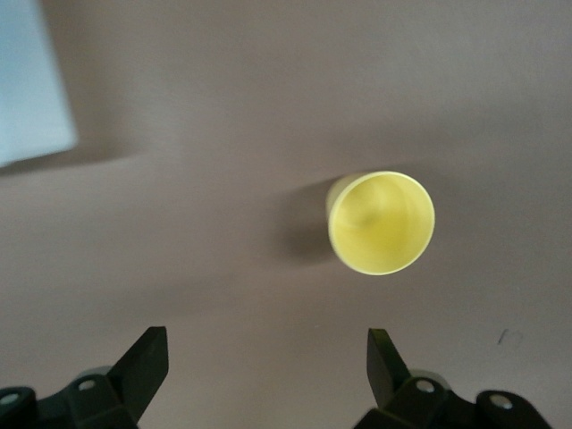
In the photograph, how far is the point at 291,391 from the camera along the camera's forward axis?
382 mm

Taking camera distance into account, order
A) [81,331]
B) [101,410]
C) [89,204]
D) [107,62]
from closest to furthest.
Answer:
[101,410], [107,62], [89,204], [81,331]

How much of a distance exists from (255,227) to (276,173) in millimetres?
55

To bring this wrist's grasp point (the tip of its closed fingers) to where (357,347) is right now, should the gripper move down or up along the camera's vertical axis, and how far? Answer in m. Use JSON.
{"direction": "down", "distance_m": 0.076}

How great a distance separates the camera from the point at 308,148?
31.5 centimetres

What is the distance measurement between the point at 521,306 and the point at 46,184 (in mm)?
489

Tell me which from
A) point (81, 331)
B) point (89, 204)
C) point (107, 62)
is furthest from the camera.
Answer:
point (81, 331)

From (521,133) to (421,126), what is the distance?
0.316 feet

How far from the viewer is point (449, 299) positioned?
14.22 inches

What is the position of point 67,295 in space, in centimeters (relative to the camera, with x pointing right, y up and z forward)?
(-22.0, -7.6, 34.1)

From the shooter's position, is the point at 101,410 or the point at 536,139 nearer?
the point at 101,410

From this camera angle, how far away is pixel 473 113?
31.3 centimetres

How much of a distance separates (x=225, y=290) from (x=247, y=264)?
3.5 centimetres

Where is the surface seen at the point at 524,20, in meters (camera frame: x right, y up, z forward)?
(0.202, 0.170, 0.295)

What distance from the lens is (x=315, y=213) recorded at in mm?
331

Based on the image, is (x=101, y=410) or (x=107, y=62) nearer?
(x=101, y=410)

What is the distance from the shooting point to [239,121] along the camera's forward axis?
30.6 cm

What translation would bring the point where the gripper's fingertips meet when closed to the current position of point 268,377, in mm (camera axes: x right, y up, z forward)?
(-12, -111, 212)

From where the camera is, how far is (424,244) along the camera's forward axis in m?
0.261

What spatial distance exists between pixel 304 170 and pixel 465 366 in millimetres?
286

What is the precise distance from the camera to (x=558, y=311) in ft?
1.216

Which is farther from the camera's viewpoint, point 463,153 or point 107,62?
point 463,153

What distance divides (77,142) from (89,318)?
17.5 cm

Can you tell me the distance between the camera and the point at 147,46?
28.7cm

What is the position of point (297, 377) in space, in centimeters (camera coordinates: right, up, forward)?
(0.9, -17.4, 37.8)

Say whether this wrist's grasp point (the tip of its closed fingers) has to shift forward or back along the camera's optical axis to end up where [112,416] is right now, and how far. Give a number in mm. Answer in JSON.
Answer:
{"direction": "back", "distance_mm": 80}

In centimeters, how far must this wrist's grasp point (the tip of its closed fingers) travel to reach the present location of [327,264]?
18.8
